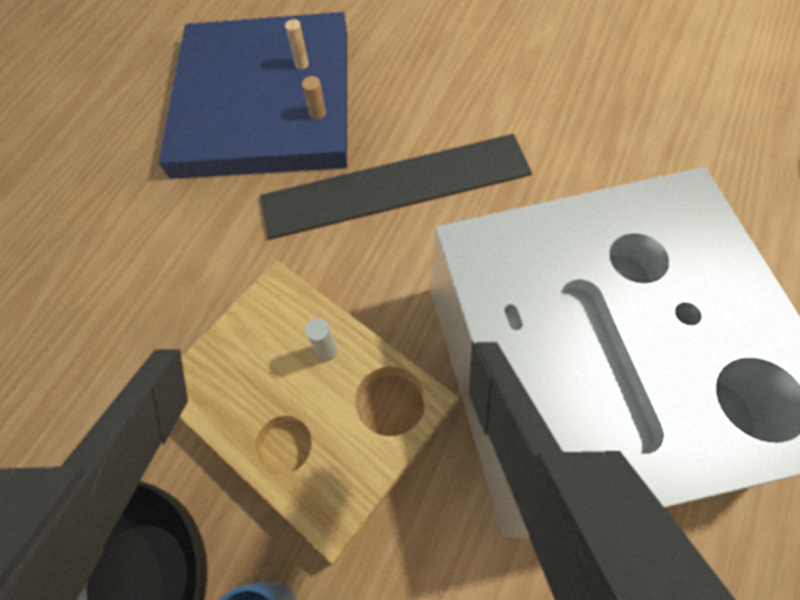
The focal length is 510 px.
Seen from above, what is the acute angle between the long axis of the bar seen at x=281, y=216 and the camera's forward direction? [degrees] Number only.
77

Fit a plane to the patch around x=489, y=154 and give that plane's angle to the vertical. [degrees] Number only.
90

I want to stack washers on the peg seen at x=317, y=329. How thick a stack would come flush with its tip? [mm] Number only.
33

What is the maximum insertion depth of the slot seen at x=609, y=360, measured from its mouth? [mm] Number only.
10

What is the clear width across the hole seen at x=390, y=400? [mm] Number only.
36

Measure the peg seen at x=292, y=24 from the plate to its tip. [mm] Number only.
31

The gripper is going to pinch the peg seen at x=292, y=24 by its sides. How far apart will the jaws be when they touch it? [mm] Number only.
9

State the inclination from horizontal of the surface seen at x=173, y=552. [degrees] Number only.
1

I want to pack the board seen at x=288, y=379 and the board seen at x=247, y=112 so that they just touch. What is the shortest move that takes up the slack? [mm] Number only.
77

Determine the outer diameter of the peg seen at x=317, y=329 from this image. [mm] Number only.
11

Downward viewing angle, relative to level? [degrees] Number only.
66

